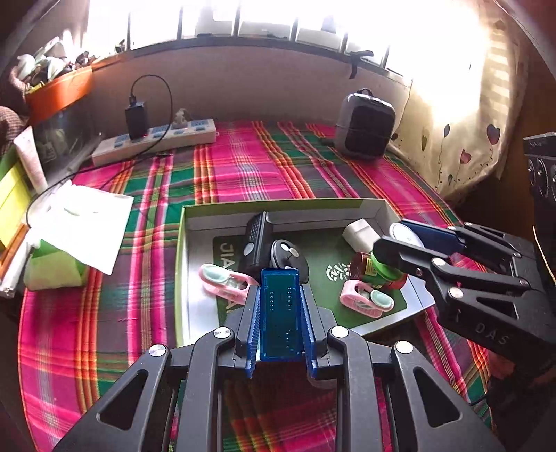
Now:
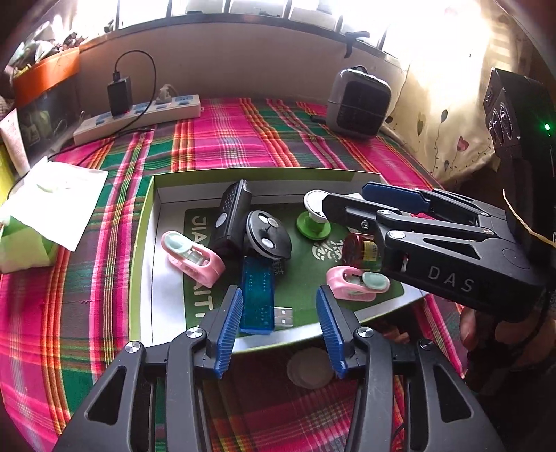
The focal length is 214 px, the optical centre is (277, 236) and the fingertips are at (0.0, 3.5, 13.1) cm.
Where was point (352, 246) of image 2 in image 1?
[358, 264]
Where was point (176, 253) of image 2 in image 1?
[216, 283]
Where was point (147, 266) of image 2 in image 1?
[184, 289]
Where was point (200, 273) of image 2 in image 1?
[240, 296]
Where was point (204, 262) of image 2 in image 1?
[242, 287]
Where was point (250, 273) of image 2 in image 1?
[270, 290]
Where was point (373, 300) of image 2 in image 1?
[379, 316]
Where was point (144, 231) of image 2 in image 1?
[180, 259]
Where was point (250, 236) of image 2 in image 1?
[274, 263]
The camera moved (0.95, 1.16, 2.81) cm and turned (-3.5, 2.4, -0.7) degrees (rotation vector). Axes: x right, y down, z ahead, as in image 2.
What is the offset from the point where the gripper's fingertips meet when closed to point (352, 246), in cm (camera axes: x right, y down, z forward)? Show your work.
In image 1: (358, 264)
Lens distortion: too large to triangulate
Estimated depth ≈ 16.3 cm
Right of the camera ≈ 6.0 cm
Down from the camera ≈ 0.8 cm
Offset = (right, down, depth) − fingertips = (6.0, 0.8, 16.3) − (0.0, 3.5, 13.1) = (6.0, -2.7, 3.2) cm
Between the fingers? no
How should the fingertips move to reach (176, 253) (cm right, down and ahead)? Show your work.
In image 1: (216, 283)
Lens distortion: too large to triangulate
Estimated depth ≈ 13.6 cm
Right of the camera ≈ -7.0 cm
Down from the camera ≈ 1.2 cm
Offset = (right, down, depth) − fingertips = (-7.0, 1.2, 13.6) − (0.0, 3.5, 13.1) = (-7.0, -2.3, 0.5) cm
Between the fingers? no
